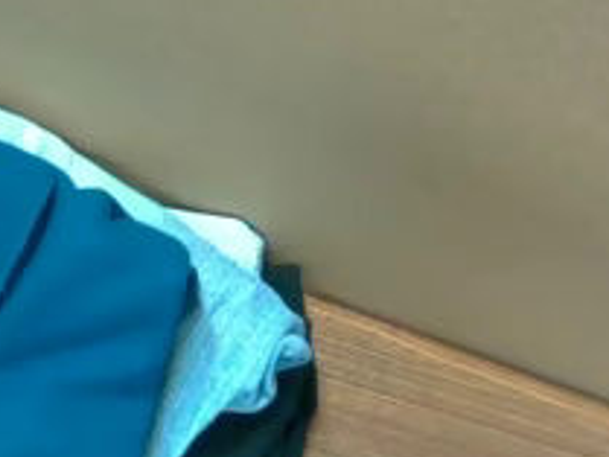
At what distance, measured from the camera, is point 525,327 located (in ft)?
1.522

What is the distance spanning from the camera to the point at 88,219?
0.342 meters

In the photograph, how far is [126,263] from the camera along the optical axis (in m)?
0.336

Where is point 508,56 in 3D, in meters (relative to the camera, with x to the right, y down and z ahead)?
(0.068, -0.058, 0.328)

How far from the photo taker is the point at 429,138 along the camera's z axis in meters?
0.369

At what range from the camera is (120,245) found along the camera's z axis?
13.37 inches

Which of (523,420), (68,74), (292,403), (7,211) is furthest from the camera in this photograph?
(523,420)

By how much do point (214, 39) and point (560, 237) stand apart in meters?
0.165

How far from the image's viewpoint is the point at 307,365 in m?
0.435

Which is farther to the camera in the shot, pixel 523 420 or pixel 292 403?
pixel 523 420

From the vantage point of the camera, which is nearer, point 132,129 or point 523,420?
point 132,129

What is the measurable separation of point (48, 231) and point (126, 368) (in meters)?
0.056

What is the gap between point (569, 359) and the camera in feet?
1.568

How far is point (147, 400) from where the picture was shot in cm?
33.8

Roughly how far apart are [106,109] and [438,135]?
13.9cm

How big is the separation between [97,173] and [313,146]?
0.331ft

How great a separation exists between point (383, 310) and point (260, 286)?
105 mm

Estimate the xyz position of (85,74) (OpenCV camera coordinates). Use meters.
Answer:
(-0.090, -0.063, 0.381)

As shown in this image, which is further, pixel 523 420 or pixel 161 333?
pixel 523 420

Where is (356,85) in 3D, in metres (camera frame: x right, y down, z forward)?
(0.018, -0.052, 0.353)

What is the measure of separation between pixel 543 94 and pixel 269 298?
13.6cm

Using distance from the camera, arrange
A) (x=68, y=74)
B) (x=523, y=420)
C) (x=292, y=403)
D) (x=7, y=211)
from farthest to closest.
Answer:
(x=523, y=420)
(x=292, y=403)
(x=68, y=74)
(x=7, y=211)

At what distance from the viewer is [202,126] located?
1.286ft
